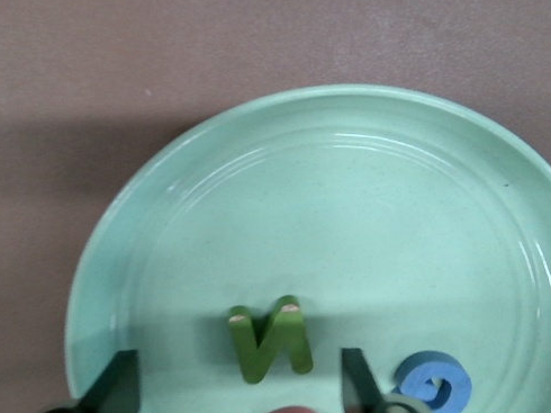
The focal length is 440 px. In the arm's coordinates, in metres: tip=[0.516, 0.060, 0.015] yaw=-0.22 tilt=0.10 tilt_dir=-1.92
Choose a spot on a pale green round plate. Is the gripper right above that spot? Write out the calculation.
Pale green round plate: at (490, 225)
Going straight down, the gripper lands at: (240, 353)
Gap right in the picture ≈ 0.098 m
Gap up in the picture ≈ 0.049 m
Picture right, in the arm's axes = (cos(yaw), sin(yaw)) = (cos(-0.22), sin(-0.22)) = (0.976, -0.218)
Picture up, in the arm's axes = (-sin(yaw), cos(yaw)) = (0.218, 0.976)
Move = gap right × picture right + gap up × picture up = 0.098 × (0.976, -0.218) + 0.049 × (0.218, 0.976) = (0.106, 0.026) m
New position = tip + move = (0.516, 0.060) + (0.106, 0.026) = (0.622, 0.086) m
Length of the move = √(0.106² + 0.026²) = 0.109 m
Lined up (within 0.02 m)? 0.109 ≥ 0.02, so no
